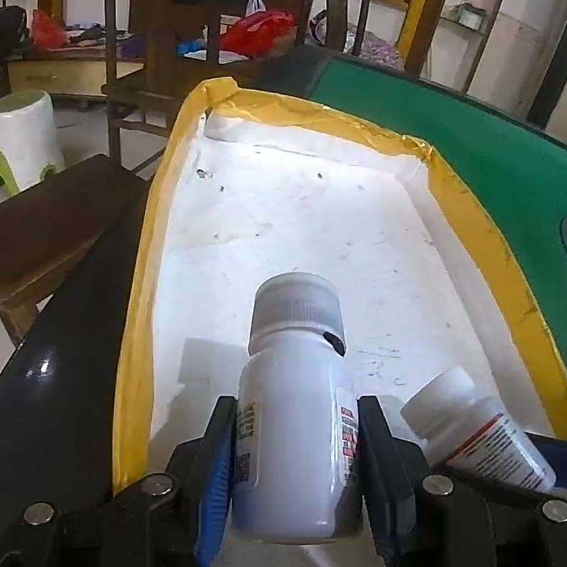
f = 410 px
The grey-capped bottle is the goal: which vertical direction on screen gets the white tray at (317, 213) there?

down

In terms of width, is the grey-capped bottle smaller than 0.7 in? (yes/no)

no

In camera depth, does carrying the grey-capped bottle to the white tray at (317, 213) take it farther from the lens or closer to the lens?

farther

